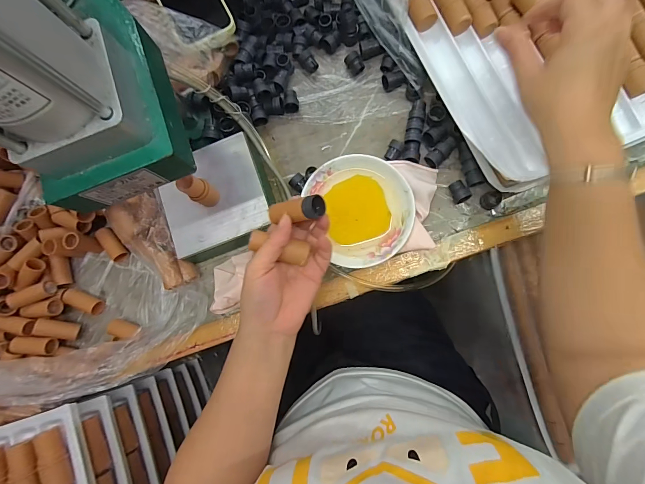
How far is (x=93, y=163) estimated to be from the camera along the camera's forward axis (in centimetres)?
21.4

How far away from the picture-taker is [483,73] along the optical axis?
0.38m

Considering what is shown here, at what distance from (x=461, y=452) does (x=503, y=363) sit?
51.3 centimetres

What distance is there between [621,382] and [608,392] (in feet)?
0.04

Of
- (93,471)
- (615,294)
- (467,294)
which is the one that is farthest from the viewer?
(467,294)

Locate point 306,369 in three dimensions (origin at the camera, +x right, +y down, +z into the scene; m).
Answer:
(-0.023, 0.182, 0.472)

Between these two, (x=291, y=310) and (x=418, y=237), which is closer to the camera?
(x=291, y=310)

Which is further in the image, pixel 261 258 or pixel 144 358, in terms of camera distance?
pixel 144 358

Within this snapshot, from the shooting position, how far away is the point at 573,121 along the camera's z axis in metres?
0.25

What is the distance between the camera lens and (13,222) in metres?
0.42

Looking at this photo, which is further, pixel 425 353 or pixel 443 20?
pixel 425 353

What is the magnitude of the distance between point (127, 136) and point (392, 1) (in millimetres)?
345

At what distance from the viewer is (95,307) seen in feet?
1.41

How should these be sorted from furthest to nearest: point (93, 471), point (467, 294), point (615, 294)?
point (467, 294)
point (93, 471)
point (615, 294)

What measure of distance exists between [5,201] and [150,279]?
20.5 centimetres

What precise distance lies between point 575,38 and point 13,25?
1.142 ft

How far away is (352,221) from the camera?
0.40m

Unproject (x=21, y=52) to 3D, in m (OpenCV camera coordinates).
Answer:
(-0.132, -0.083, 0.144)

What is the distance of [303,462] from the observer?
0.813 ft

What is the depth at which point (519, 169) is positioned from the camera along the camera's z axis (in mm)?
342

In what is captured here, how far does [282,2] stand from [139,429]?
0.61m

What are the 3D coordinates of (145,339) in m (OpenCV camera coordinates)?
(-0.217, 0.119, 0.403)

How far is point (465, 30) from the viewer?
1.251 feet
